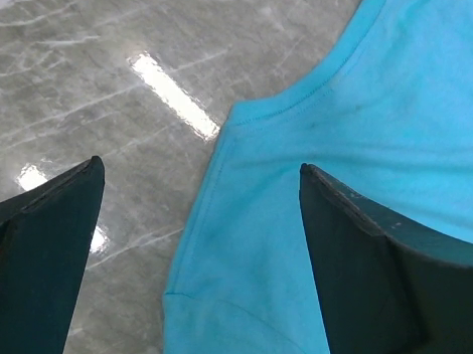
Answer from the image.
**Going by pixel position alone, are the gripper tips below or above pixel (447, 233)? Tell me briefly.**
The gripper tips appear above pixel (447, 233) in the photo.

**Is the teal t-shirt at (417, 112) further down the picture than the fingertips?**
No.

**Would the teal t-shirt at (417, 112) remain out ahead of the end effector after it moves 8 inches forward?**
No.

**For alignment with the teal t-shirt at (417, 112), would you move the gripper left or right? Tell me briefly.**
From what I can see, right.

